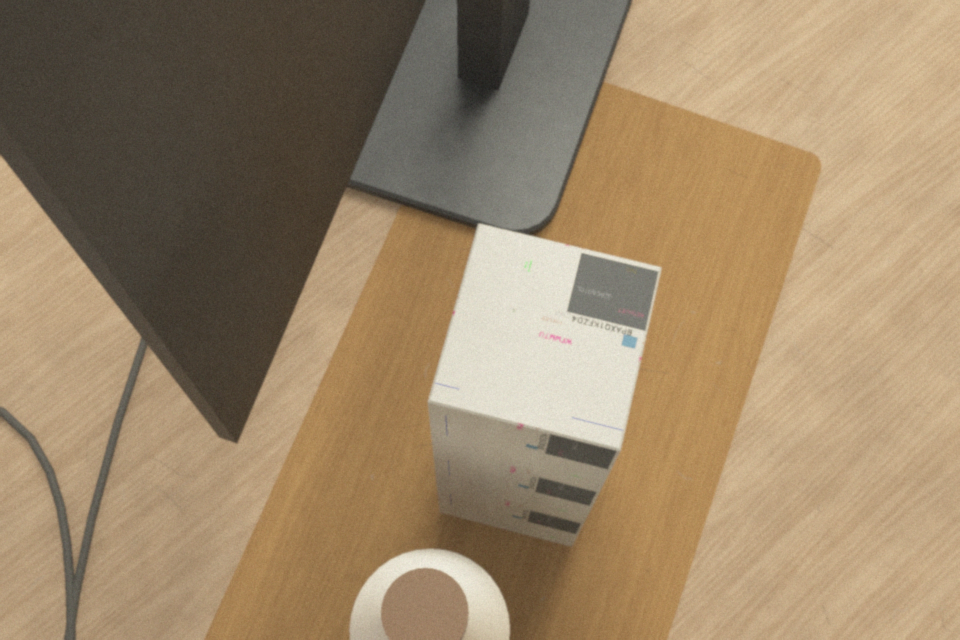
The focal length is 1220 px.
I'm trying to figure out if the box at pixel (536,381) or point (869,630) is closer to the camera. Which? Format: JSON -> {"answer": "box at pixel (536,381)"}
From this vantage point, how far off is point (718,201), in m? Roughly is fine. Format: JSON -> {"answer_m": 0.69}
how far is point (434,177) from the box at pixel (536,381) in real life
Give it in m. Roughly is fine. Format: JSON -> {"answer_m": 0.27}
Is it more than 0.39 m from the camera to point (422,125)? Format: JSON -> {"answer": true}
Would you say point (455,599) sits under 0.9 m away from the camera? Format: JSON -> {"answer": true}
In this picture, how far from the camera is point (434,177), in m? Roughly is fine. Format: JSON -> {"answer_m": 0.68}
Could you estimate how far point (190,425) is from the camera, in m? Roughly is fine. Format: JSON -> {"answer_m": 0.64}
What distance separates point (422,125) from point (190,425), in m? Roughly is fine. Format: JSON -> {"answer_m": 0.21}
